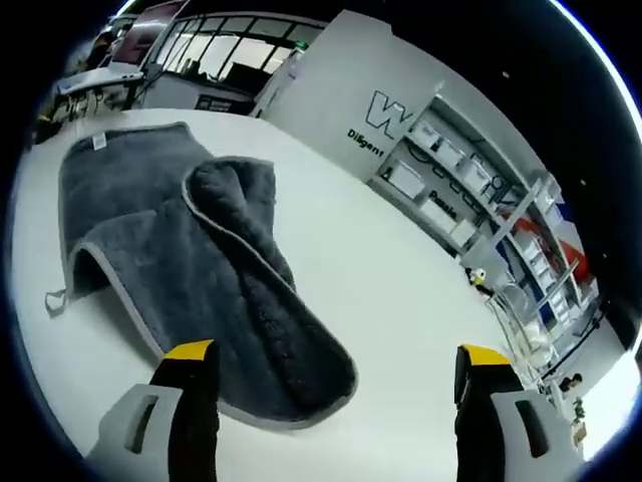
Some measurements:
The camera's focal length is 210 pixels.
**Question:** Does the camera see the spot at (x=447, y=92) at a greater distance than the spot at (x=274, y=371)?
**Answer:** Yes

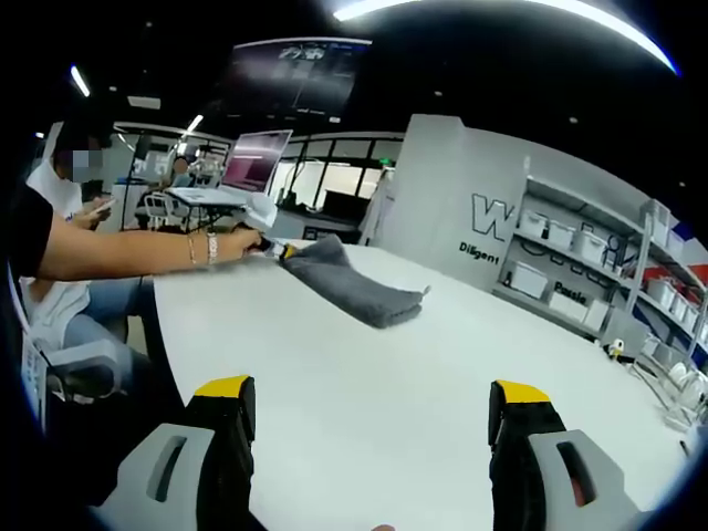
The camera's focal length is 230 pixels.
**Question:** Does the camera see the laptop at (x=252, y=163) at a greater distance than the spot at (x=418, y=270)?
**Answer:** No

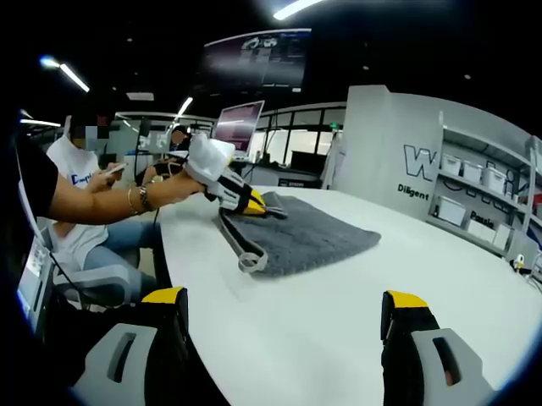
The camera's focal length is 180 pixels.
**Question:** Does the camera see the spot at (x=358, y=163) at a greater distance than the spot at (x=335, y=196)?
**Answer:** Yes

